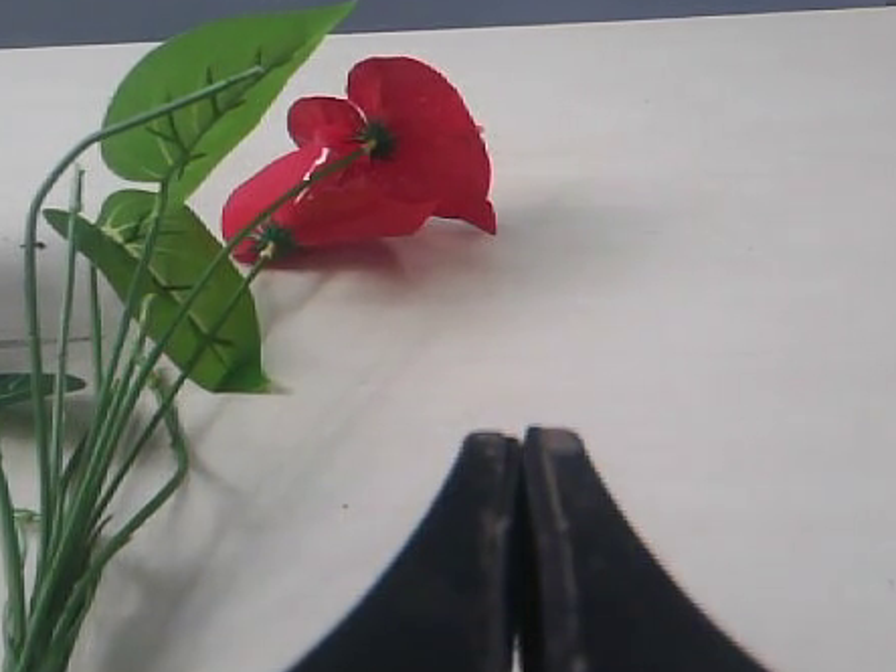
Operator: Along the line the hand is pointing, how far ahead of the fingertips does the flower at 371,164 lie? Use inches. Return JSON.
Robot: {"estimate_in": 11.8}
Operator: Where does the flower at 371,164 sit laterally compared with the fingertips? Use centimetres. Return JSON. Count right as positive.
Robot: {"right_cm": -6.1}
